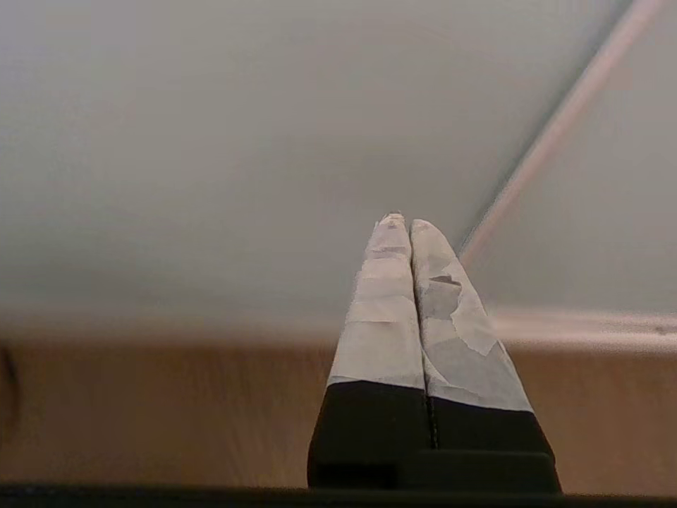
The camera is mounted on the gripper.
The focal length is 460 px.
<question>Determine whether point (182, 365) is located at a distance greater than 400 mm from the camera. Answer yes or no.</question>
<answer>yes</answer>
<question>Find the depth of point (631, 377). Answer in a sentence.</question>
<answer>From the viewpoint of this photo, point (631, 377) is 879 mm away.</answer>
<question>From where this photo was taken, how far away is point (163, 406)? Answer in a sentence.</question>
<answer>Along the camera's viewing axis, point (163, 406) is 751 mm out.</answer>
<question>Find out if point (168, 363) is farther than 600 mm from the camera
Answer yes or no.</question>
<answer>yes</answer>
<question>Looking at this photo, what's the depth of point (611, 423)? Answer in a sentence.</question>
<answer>From the viewpoint of this photo, point (611, 423) is 834 mm away.</answer>
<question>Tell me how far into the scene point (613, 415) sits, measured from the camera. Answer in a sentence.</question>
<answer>Along the camera's viewing axis, point (613, 415) is 841 mm out.</answer>
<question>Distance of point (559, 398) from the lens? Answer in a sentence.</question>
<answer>From the viewpoint of this photo, point (559, 398) is 850 mm away.</answer>
